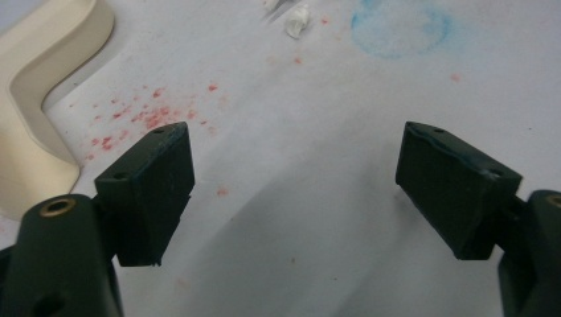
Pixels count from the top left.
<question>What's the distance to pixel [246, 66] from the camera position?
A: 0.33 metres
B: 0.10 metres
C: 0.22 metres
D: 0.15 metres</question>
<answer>D: 0.15 metres</answer>
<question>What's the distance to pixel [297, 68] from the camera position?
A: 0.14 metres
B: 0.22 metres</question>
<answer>A: 0.14 metres</answer>
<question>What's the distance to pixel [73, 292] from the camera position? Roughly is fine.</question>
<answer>0.05 metres</answer>
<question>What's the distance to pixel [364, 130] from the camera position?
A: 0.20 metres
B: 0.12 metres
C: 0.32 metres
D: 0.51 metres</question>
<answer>B: 0.12 metres</answer>
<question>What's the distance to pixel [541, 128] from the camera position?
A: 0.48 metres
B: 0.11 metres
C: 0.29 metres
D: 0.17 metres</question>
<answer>B: 0.11 metres</answer>
